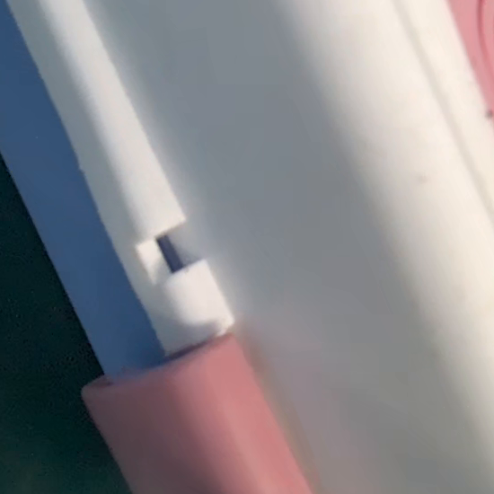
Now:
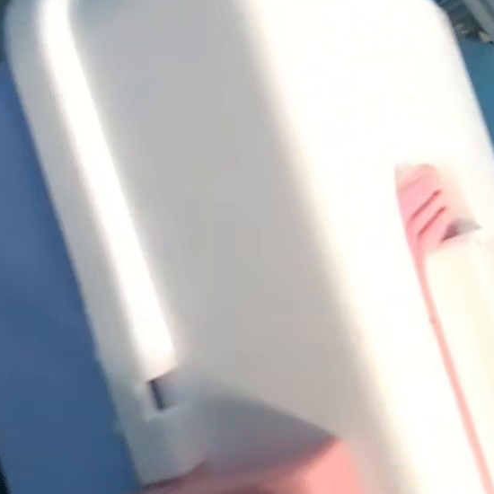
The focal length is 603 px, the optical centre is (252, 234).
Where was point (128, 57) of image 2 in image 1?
out of view
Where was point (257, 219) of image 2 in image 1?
[227, 15]
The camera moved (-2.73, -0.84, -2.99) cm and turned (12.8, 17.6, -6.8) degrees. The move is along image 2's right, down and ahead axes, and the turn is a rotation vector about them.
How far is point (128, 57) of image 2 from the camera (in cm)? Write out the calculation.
Match in image 1: out of view, so can't triangulate
Depth by eye ≈ 12.0 cm
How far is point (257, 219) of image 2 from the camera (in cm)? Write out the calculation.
Match in image 1: (227, 15)
Lens distortion: small, but non-square pixels can throw off triangulation
Depth by eye ≈ 11.1 cm
